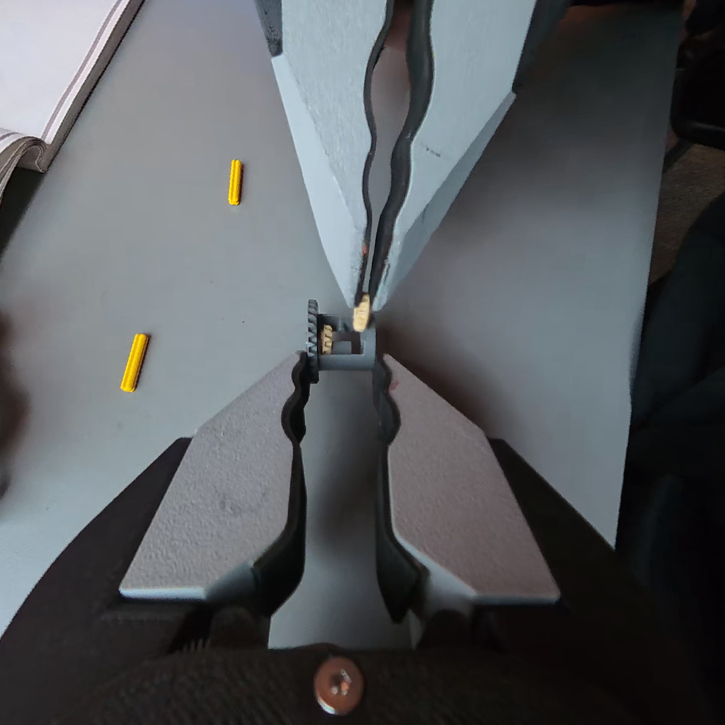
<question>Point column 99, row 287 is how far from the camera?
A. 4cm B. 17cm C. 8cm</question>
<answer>B.</answer>
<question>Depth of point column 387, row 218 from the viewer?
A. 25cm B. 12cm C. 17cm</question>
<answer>B.</answer>
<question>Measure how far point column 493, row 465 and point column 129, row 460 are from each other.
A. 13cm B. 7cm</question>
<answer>A.</answer>
